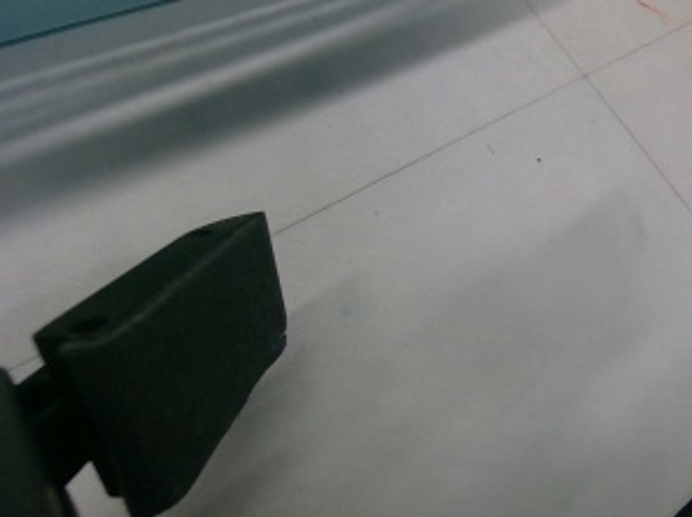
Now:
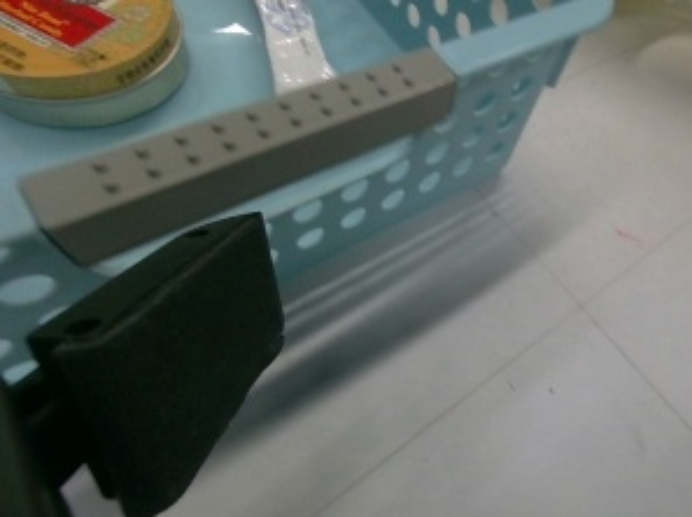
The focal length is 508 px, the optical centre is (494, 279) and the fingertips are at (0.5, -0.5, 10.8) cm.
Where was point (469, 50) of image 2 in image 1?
out of view
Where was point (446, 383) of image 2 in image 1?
[409, 134]
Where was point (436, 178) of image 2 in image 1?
out of view
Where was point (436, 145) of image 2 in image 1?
out of view
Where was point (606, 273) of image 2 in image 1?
[620, 44]
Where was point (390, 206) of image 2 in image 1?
out of view
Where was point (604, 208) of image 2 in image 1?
out of view
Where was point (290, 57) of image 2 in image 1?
out of view
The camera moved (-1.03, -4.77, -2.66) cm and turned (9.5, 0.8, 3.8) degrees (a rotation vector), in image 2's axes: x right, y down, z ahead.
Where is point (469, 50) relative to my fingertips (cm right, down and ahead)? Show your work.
In image 1: out of view, so can't triangulate
Estimated depth ≈ 11.8 cm
Right of the camera = (x − centre x) × depth ÷ focal length = (469 − 494) × 11.8 ÷ 508 = -0.6 cm
Down from the camera = (y − centre y) × depth ÷ focal length = (50 − 279) × 11.8 ÷ 508 = -5.3 cm
Offset = (right, down, depth) − fingertips = (-0.6, -5.3, 11.8) − (0.5, -0.5, 10.8) = (-1.1, -4.8, 1.0) cm
If I closed now, would that point be between the fingertips? no
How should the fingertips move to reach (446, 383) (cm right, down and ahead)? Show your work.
In image 1: (409, 134)
Lens distortion: small
Corrected for the turn = (409, 134) rotated by (-9.5, -0.8, -3.8) degrees = (398, 227)
Disparity in y = 227 − 383 = -156 px
Pixels from centre = 227 − 279 = -52 px
Depth = (focal length × move down − pixels from centre × move ahead) ÷ disparity = (508 × (-4.77) − (-52) × (-2.66)) ÷ (-156) = (-2423.16 − 138.32) ÷ (-156) = -2561.48 ÷ (-156) = 16.4 cm
Right of the camera = (x − centre x) × depth ÷ focal length = (446 − 494) × 16.4 ÷ 508 = -1.5 cm
Down from the camera = (y − centre y) × depth ÷ focal length = (383 − 279) × 16.4 ÷ 508 = 3.4 cm
Offset = (right, down, depth) − fingertips = (-1.5, 3.4, 16.4) − (0.5, -0.5, 10.8) = (-2.0, 3.9, 5.6) cm
If I closed now, would that point be between the fingertips? no
